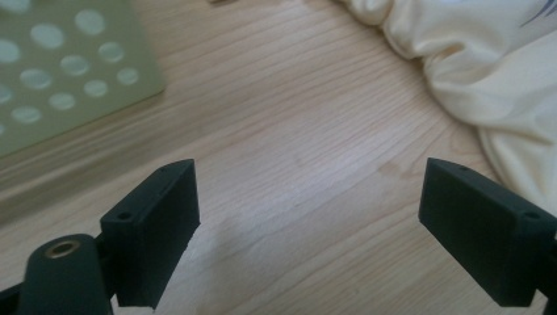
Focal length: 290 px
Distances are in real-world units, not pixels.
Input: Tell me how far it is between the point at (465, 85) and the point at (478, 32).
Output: 3.1 cm
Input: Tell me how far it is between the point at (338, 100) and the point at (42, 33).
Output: 13.3 cm
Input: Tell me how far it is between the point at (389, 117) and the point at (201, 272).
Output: 12.3 cm
